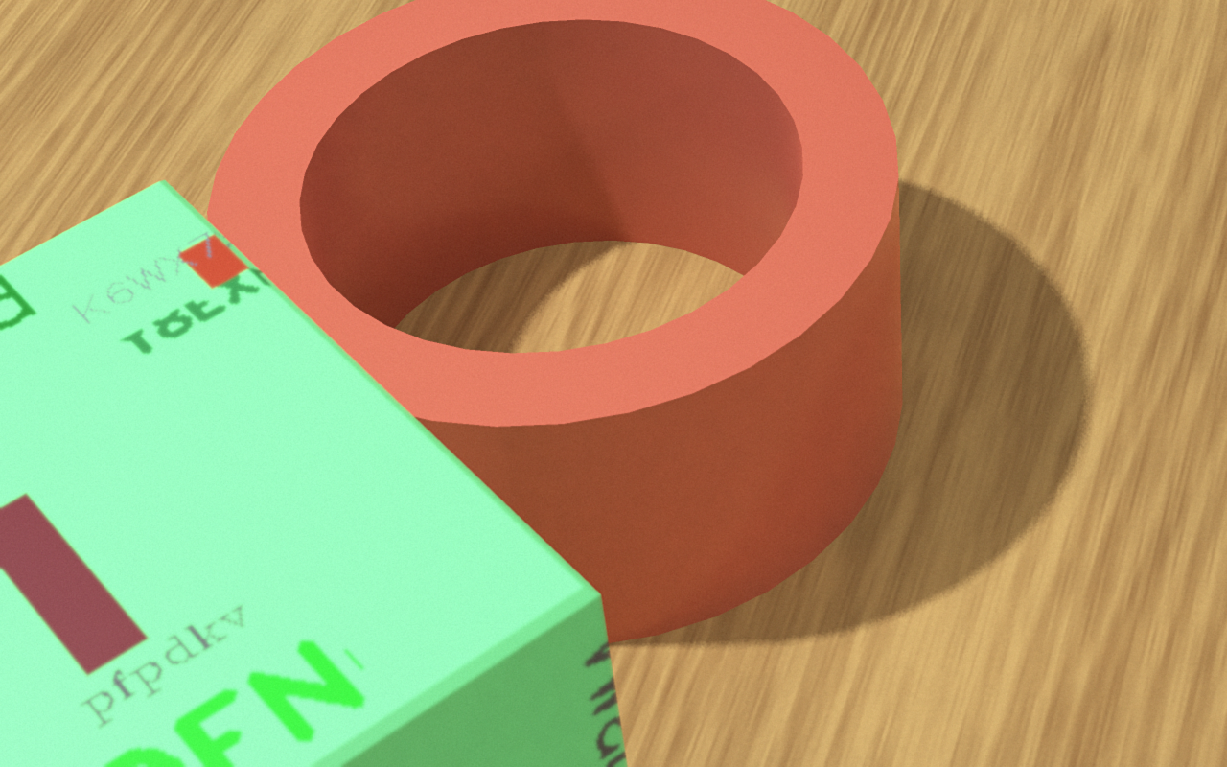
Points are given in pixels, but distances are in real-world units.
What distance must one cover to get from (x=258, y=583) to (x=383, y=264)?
9.28 inches

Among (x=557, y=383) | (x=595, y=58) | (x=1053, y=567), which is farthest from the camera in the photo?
(x=595, y=58)

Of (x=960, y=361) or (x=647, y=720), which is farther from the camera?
(x=960, y=361)

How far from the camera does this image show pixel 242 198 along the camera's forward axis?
36.9cm

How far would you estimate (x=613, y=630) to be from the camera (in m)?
0.361

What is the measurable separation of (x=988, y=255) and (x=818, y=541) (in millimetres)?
72

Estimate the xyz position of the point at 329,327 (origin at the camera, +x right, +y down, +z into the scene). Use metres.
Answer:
(-0.040, -0.008, 0.347)

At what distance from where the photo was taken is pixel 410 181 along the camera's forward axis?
40.3 centimetres

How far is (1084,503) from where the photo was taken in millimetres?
373

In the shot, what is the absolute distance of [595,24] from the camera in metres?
0.392

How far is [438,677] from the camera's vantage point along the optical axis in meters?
0.166

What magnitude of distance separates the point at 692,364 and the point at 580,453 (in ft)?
0.064

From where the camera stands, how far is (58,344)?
0.632 ft

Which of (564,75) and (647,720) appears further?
(564,75)

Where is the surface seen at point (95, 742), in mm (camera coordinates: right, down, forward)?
(-35, 24, 165)

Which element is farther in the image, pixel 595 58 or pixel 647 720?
pixel 595 58

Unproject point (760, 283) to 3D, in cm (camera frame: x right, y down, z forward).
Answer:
(2.1, -1.4, 34.5)

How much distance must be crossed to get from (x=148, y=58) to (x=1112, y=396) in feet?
0.665

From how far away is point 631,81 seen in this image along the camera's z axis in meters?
0.399

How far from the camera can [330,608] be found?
17.1cm

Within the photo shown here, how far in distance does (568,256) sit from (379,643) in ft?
0.850

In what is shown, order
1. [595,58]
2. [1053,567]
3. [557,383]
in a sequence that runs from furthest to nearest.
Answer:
[595,58] > [1053,567] > [557,383]

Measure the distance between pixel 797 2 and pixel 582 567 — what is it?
0.160m
